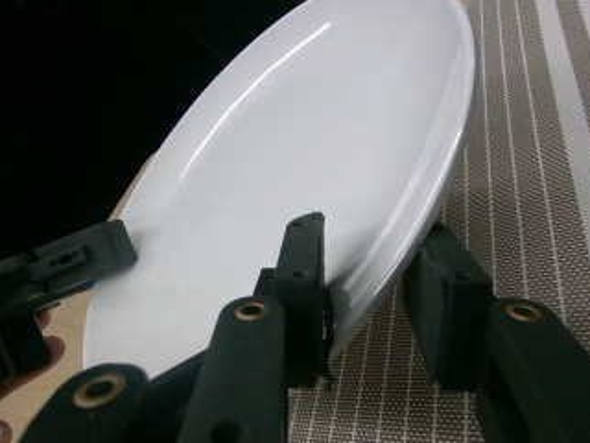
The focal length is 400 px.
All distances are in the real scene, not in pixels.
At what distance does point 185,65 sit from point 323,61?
1.799 m

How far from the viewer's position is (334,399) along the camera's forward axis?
0.195 metres

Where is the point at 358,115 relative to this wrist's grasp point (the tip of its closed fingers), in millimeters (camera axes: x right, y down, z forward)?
(9, -52, 60)

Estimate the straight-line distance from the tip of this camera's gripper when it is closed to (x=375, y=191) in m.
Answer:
0.032

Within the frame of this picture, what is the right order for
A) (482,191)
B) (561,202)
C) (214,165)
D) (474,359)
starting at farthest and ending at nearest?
1. (214,165)
2. (482,191)
3. (561,202)
4. (474,359)

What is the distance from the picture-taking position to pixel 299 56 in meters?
0.219

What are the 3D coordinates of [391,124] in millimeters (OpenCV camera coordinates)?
(37, -37, 150)

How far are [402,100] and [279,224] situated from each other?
0.073m

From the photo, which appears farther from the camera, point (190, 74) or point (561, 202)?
point (190, 74)

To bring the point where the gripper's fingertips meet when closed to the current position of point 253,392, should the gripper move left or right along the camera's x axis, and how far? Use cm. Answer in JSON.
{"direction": "left", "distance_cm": 2.4}

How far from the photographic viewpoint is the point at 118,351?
0.175 meters

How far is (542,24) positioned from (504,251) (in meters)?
0.172

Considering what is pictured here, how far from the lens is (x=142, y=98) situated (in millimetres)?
1706

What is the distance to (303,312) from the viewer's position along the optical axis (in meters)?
0.073

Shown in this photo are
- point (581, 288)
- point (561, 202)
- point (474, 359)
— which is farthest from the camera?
point (561, 202)

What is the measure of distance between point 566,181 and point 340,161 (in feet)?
0.351

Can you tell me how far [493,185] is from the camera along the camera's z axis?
202mm

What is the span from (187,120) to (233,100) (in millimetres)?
31

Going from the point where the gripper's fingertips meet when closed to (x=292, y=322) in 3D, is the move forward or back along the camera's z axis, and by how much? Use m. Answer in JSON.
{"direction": "back", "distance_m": 0.037}

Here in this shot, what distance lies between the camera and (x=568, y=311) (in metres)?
0.145

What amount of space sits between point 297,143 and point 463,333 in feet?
0.467

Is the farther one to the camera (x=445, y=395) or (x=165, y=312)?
(x=165, y=312)

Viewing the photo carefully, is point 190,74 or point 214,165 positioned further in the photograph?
point 190,74

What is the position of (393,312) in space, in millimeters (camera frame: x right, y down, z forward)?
(50, 46, 200)

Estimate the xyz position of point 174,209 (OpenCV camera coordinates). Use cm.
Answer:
(-6.8, -0.7, 23.5)

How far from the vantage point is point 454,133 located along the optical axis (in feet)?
0.271

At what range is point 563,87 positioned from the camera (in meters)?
0.207
